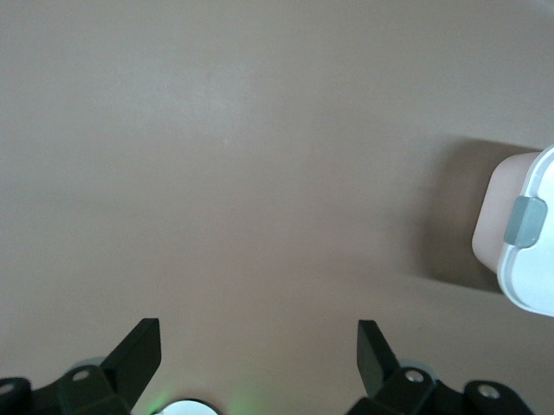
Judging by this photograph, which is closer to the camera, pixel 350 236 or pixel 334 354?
pixel 350 236

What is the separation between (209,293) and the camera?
0.636m

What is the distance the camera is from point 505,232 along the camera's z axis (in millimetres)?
466

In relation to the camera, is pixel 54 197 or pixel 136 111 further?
pixel 54 197

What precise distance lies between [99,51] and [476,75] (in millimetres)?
633

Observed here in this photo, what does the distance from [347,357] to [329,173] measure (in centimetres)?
35.5

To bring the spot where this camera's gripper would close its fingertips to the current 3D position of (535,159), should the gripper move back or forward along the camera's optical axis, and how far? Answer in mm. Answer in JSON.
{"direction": "forward", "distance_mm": 264}

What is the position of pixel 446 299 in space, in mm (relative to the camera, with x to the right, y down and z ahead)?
(304, 162, 609)

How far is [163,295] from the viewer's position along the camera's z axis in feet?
2.111

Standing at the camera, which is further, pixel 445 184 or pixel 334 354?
pixel 334 354

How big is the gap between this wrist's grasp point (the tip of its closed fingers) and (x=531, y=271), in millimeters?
439

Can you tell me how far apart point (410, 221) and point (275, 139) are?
10.89 inches

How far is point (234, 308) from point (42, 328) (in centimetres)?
39.8

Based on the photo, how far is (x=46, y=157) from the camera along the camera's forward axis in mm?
611

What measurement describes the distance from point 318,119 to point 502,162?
30.7 centimetres

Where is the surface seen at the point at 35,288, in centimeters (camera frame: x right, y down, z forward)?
(-48.5, 15.3, 65.9)

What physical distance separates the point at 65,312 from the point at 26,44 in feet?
1.639

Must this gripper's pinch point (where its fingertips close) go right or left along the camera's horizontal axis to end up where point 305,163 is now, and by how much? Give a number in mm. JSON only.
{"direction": "right", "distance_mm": 56}

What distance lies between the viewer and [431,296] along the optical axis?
61.0cm

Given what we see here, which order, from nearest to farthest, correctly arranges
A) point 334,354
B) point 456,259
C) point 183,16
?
point 183,16
point 456,259
point 334,354

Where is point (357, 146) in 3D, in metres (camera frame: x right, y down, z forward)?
(0.133, -0.110, 0.572)

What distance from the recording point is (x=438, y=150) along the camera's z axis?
22.21 inches

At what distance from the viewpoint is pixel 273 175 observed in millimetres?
590

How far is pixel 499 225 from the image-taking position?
486 mm

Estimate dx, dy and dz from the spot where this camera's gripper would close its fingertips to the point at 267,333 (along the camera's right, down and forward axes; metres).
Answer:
(-0.012, 0.172, 0.479)

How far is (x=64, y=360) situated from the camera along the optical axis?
0.683 metres

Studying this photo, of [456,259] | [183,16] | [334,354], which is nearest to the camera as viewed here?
[183,16]
